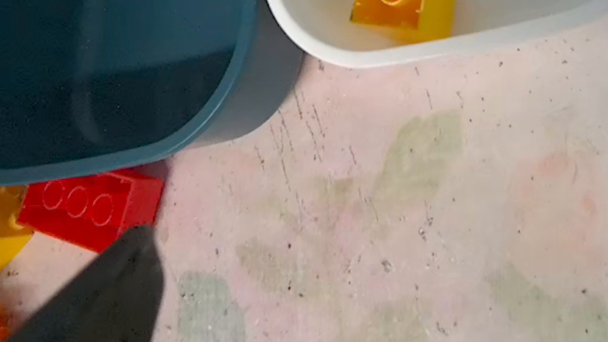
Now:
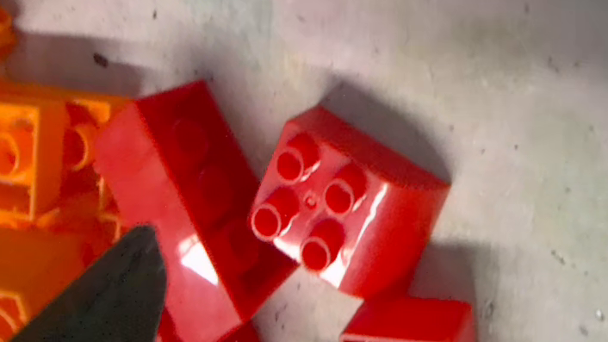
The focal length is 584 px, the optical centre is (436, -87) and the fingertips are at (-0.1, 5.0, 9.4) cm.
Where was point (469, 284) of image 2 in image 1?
out of view
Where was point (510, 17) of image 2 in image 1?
[407, 297]
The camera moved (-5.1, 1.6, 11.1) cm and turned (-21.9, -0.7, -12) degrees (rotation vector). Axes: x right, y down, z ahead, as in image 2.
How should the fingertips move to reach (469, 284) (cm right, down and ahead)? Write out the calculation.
Same point in image 1: out of view, so can't triangulate
Depth ≈ 16.8 cm
Right of the camera ≈ 0.9 cm
Down from the camera ≈ 10.0 cm
Offset = (right, down, depth) - fingertips = (0.9, 10.0, 16.8) - (-0.1, 5.0, 9.4) = (1.0, 5.0, 7.4) cm
Between the fingers? no
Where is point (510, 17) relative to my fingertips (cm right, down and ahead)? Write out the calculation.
Same point in image 1: (407, 297)
Lens distortion: small
Corrected for the turn = (407, 297) rotated by (21.9, 0.7, 12) degrees = (372, 21)
Parallax in x = 372 - 510 = -138 px
Pixels from centre = 372 - 436 = -64 px
Depth = (focal length · move right - pixels from centre · move ahead) / parallax = (584 · (-5.1) - (-64) · 11.1) / (-138) = (-2978.4 - (-710.4)) / (-138) = -2268 / (-138) = 16.4 cm
Right of the camera ≈ 2.1 cm
Down from the camera ≈ 2.7 cm
Offset = (right, down, depth) - fingertips = (2.1, 2.7, 16.4) - (-0.1, 5.0, 9.4) = (2.2, -2.3, 7.0) cm
Between the fingers? no
